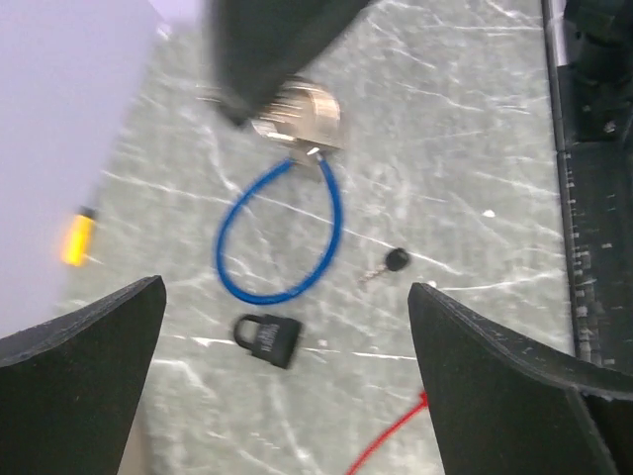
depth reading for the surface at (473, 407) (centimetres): 9.4
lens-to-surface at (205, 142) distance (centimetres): 70.4
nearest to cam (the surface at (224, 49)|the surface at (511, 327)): surface at (224, 49)
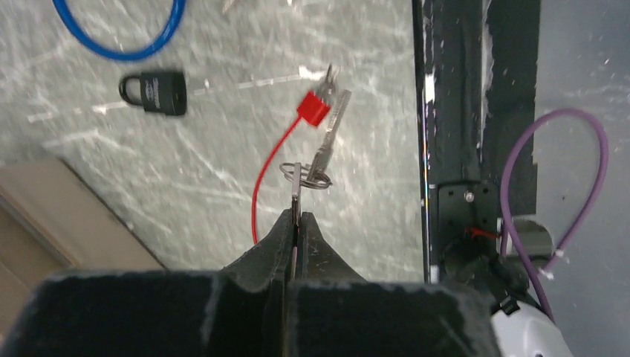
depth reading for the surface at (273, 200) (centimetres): 44.4
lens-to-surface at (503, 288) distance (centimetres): 28.4
